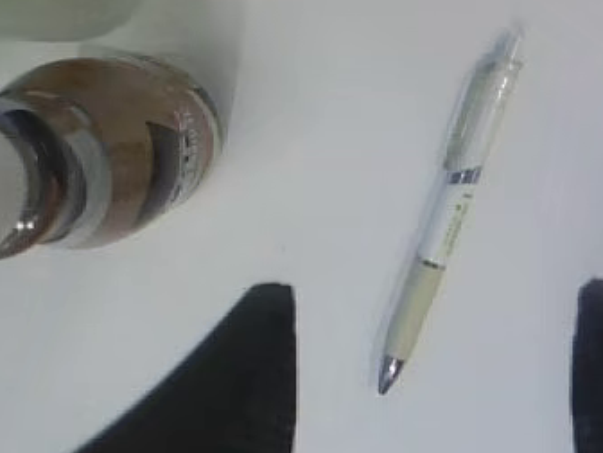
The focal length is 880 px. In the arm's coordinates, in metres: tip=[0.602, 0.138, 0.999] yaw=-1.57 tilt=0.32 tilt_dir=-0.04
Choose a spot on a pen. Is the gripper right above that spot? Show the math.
Pen: at (451, 213)
Going straight down, the gripper lands at: (419, 164)
Error right in the picture ≈ 0.013 m
Error up in the picture ≈ -0.017 m
Picture right, in the arm's axes = (cos(yaw), sin(yaw)) = (cos(-1.57), sin(-1.57)) = (0.001, -1.000)
Picture up, in the arm's axes = (-sin(yaw), cos(yaw)) = (1.000, 0.001)
Move = error right × picture right + error up × picture up = 0.013 × (0.001, -1.000) + (-0.017) × (1.000, 0.001) = (-0.017, -0.013) m
Goal = tip + move = (0.602, 0.138) + (-0.017, -0.013) = (0.585, 0.125) m
Length of the move = √((-0.017)² + (-0.013)²) = 0.021 m
Lined up (within 0.02 m)? 0.021 ≥ 0.02, so no
